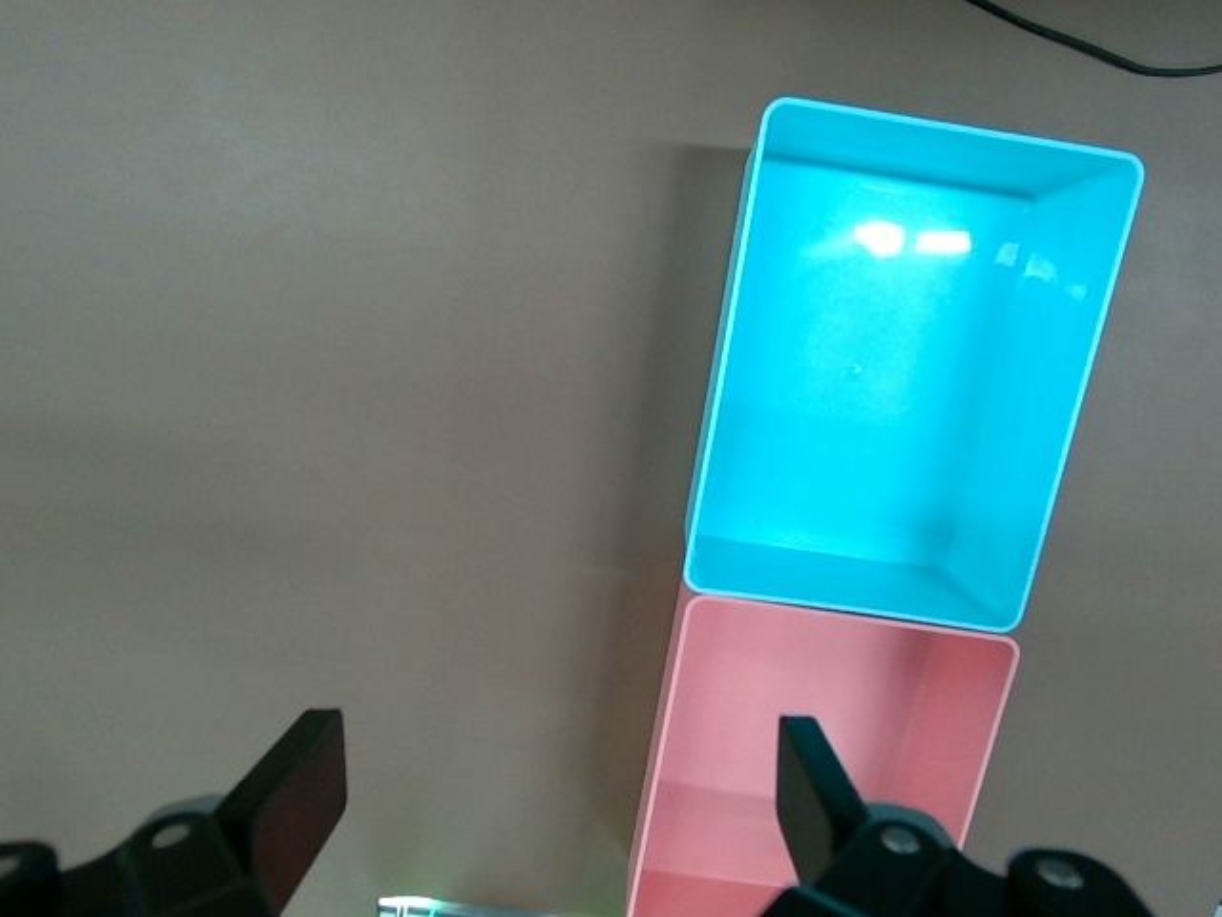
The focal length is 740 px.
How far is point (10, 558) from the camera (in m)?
0.604
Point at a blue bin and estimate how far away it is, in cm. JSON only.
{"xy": [927, 266], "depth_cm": 56.2}
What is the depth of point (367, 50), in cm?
52.7
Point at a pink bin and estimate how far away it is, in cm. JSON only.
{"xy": [905, 698], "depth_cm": 63.2}
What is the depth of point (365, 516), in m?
0.598
